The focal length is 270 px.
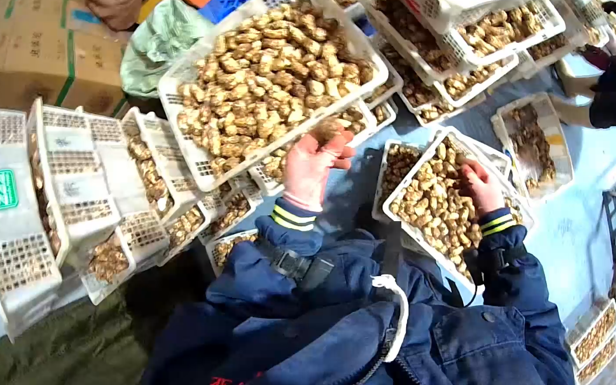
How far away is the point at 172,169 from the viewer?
681 millimetres

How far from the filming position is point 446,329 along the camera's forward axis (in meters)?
0.203

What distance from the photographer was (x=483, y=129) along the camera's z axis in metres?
1.093

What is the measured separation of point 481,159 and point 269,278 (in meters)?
0.764

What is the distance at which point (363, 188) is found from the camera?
1274 millimetres

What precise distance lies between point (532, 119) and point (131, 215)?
5.427 feet

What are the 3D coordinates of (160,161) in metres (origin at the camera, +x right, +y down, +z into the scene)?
(-0.400, -0.091, 0.651)

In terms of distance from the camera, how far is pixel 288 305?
1.088ft

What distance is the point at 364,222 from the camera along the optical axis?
4.378 feet

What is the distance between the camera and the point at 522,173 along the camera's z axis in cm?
102.8

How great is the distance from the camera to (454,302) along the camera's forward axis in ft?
1.441

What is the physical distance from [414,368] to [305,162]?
0.283 m

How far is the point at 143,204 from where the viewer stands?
0.579 meters

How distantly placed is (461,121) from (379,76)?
84.6cm

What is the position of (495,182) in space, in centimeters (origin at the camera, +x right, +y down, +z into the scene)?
(32.3, -2.4, 38.3)

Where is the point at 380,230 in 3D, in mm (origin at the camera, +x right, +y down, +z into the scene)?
(369, 192, 1325)

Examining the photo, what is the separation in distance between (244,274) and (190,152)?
39.6 cm

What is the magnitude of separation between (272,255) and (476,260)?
34.2 centimetres

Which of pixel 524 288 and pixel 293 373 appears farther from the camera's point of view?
pixel 524 288
